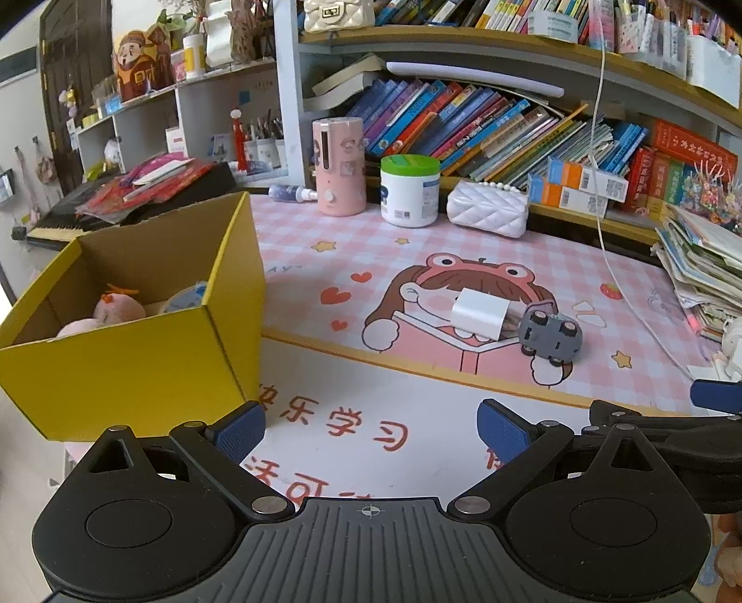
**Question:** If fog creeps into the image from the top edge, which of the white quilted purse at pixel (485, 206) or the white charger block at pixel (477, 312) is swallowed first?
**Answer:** The white quilted purse

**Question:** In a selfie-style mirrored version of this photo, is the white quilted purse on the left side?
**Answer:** Yes

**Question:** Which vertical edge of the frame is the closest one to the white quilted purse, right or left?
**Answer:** Right

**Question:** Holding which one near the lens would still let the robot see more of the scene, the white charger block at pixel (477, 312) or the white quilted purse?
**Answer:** The white charger block

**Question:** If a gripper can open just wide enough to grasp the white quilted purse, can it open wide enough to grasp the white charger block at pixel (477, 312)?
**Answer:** Yes

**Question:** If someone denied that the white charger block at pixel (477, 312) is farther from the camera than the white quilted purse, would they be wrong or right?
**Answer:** Right

